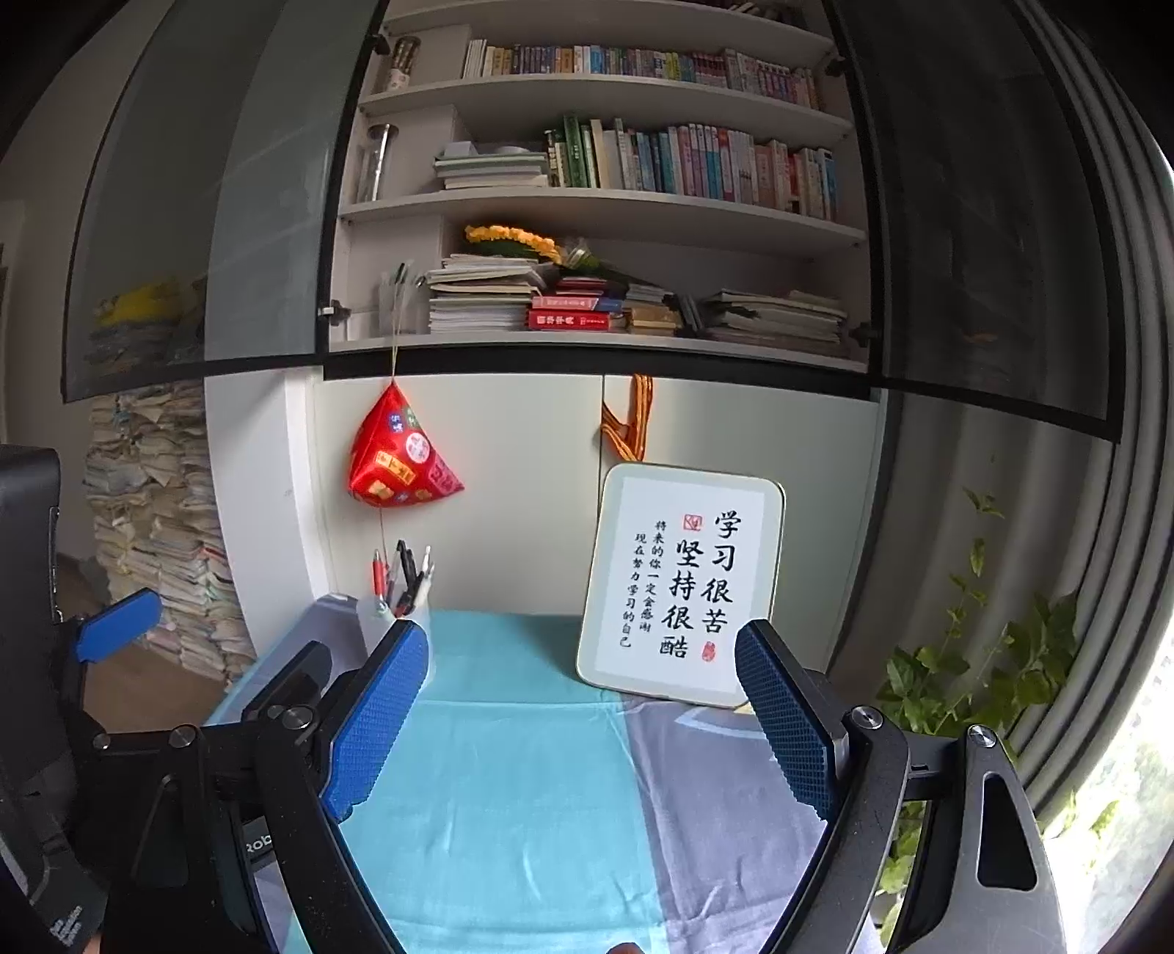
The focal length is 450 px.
**If a vertical crop line were drawn between the sign and the plant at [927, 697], which side, right or left, should you keep to retain the sign?**
left

**A tray lid slides in from the camera's right side. Which is hidden last: the plant or the sign?**
the sign

**If objects were handed over in order from the top of the image to the bottom, which of the sign or the plant would be handed over last?**
the plant

